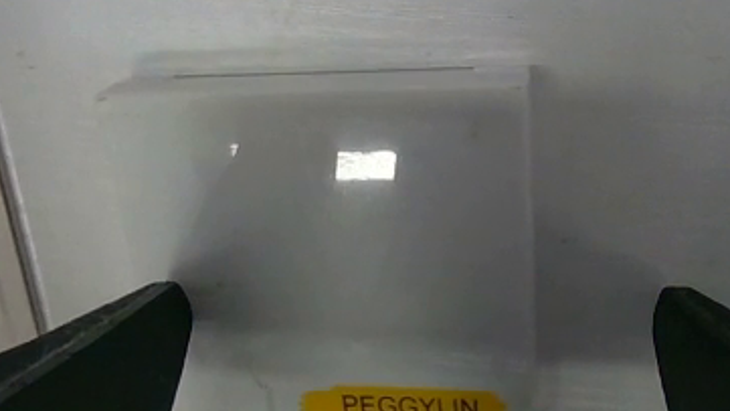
**Question:** which way to nudge the arm for the yellow label, left or right
**Answer:** left

**Question:** Please tell me the depth of the yellow label as seen from the camera.
**Answer:** about 6.2 inches

